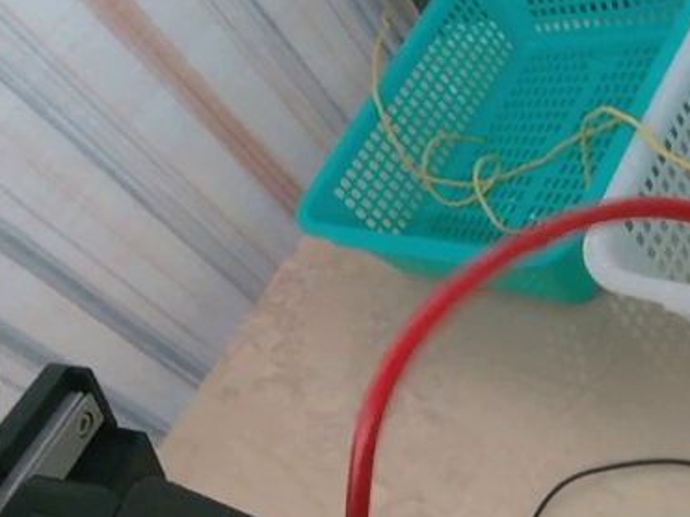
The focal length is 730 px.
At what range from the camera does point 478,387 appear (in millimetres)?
540

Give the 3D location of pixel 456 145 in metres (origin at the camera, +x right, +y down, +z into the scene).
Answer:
(0.106, -0.106, 0.704)

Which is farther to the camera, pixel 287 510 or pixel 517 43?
pixel 517 43

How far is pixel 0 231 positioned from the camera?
654 mm

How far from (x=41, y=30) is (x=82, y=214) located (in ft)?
0.533

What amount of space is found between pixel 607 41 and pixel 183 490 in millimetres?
649

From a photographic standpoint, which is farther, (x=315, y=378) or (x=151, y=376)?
(x=151, y=376)

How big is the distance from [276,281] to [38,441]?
60.6 centimetres

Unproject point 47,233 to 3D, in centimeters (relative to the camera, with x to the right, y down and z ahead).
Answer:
(-27.2, -2.2, 68.1)

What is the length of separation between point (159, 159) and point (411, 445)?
39.0 cm

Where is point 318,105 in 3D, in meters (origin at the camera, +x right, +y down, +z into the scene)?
(-0.029, -0.175, 0.861)

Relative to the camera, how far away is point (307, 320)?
2.287 ft

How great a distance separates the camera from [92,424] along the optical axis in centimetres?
17.1

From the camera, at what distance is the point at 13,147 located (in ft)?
2.140

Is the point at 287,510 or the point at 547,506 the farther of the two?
the point at 287,510

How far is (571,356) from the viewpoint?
0.511m

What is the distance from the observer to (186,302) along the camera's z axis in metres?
0.787

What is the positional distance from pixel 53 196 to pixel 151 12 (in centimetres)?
19.8

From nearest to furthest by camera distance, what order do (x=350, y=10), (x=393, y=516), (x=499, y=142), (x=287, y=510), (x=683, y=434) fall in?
(x=683, y=434)
(x=393, y=516)
(x=287, y=510)
(x=499, y=142)
(x=350, y=10)

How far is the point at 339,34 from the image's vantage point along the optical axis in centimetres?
86.1

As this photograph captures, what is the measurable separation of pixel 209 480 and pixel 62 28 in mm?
419

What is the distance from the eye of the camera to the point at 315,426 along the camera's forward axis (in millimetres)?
610

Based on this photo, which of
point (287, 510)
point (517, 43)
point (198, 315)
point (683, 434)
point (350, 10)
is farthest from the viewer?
point (350, 10)
